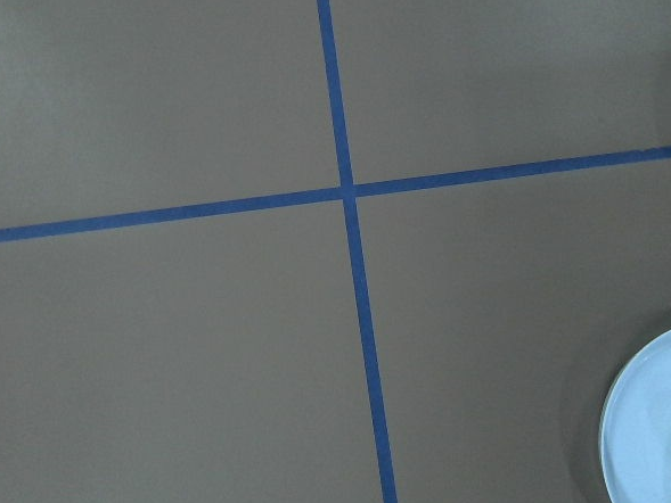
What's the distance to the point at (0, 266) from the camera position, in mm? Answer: 391 millimeters.
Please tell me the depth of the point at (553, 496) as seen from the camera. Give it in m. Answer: 0.385 meters.
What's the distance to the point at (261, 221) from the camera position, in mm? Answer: 399 millimeters.
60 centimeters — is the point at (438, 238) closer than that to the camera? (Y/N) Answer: Y.
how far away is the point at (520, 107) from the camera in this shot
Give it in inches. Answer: 16.3 inches.
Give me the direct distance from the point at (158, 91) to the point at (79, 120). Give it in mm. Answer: 64 millimeters.
